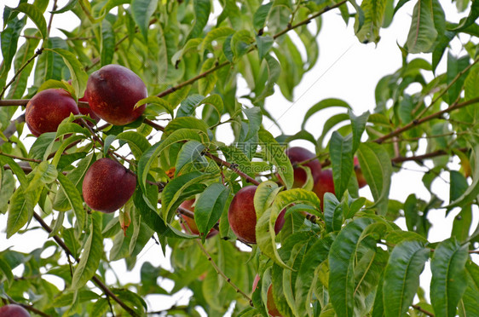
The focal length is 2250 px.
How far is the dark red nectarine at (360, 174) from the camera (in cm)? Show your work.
Edge pixels: (354, 157), (365, 186)
Actual size ≈ 3.9 cm
Apparent size = √((365 − 354)² + (186 − 157)²) = 31 px
Depth = focal length × actual size / apparent size = 2250 × 3.9 / 31 = 283.1 cm
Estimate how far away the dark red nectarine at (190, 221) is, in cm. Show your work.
Edge pixels: (184, 201), (210, 237)
Actual size ≈ 5.1 cm
Apparent size = √((210 − 184)² + (237 − 201)²) = 44 px
Depth = focal length × actual size / apparent size = 2250 × 5.1 / 44 = 260.8 cm
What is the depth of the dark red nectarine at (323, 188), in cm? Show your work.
Edge pixels: (318, 175), (322, 210)
Actual size ≈ 4.2 cm
Apparent size = √((322 − 318)² + (210 − 175)²) = 35 px
Depth = focal length × actual size / apparent size = 2250 × 4.2 / 35 = 270.0 cm
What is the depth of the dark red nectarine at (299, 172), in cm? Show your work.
Edge pixels: (292, 146), (301, 187)
Actual size ≈ 4.9 cm
Apparent size = √((301 − 292)² + (187 − 146)²) = 42 px
Depth = focal length × actual size / apparent size = 2250 × 4.9 / 42 = 262.5 cm
